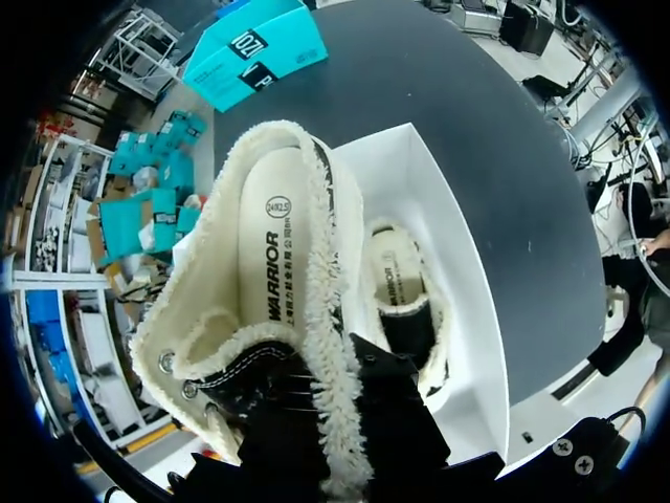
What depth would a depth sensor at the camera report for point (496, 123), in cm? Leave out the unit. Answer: 25.8
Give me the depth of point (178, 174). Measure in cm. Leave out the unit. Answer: 115.6
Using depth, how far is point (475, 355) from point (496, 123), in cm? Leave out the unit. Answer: 37.1
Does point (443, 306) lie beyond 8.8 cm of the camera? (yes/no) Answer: Yes
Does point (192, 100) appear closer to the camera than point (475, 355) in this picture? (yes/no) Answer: No
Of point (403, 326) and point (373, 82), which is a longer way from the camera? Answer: point (373, 82)
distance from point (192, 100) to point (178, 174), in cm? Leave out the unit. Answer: 103.7
